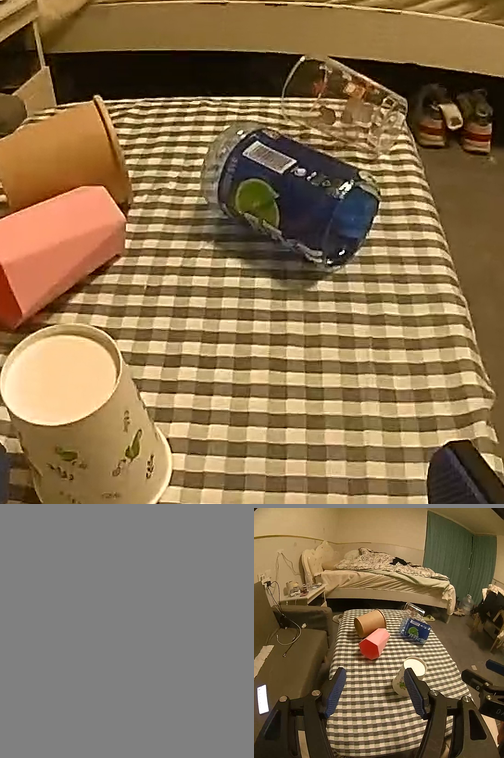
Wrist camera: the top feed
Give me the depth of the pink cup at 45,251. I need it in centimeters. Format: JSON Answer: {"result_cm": 33.2}
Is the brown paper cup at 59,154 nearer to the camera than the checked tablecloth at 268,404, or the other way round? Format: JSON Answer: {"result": "checked tablecloth"}
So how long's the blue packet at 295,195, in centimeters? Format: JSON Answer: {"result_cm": 11.6}
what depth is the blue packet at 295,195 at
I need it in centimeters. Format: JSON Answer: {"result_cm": 35.1}
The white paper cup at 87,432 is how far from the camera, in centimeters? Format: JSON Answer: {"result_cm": 21.4}
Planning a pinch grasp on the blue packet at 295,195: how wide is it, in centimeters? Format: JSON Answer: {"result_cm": 6.6}
